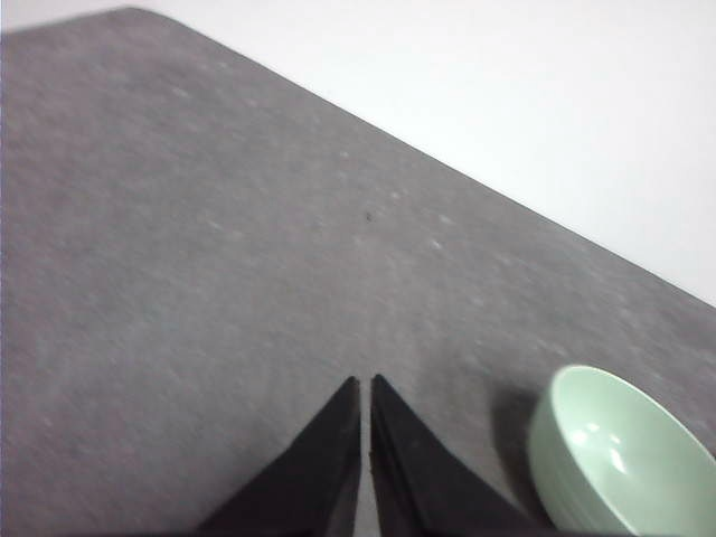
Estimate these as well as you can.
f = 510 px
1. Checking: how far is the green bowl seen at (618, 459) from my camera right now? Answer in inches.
13.5
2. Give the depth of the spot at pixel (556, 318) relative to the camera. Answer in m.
0.509
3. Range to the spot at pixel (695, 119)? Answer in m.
0.671
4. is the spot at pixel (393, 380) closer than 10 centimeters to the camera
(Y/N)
N
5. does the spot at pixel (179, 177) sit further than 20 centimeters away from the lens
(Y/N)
Y
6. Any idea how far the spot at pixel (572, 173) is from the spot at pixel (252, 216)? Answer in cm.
51.5
